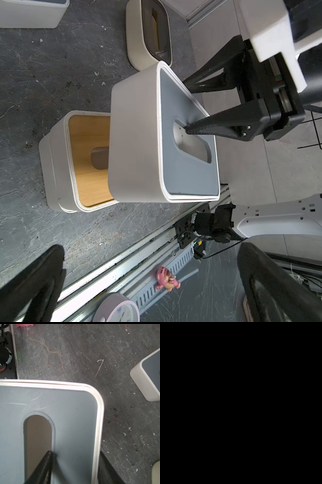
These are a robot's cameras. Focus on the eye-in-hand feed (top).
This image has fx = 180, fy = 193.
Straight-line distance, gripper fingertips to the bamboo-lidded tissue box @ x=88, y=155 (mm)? 171 millimeters
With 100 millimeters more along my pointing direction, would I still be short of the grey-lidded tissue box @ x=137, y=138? nope
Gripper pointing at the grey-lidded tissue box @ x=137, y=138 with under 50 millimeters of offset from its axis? yep
